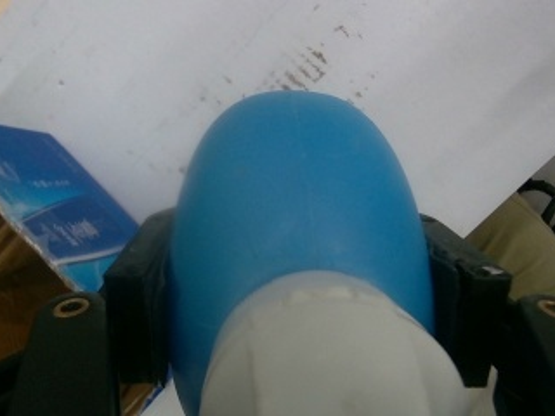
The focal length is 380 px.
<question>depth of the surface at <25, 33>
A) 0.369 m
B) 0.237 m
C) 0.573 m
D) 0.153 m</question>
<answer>A)</answer>
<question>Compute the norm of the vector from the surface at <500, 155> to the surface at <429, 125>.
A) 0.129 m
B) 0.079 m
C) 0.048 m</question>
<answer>B)</answer>
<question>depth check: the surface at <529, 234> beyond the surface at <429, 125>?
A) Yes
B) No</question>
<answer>A)</answer>
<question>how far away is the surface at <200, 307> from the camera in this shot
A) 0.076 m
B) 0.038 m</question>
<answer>A)</answer>
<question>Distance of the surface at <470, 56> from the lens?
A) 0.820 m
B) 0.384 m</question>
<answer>B)</answer>
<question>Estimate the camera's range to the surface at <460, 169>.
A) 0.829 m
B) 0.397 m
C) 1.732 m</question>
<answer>B)</answer>
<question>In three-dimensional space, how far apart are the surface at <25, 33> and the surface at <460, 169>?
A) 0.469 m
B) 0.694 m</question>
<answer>A)</answer>
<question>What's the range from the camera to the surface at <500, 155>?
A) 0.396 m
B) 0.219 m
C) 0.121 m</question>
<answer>A)</answer>
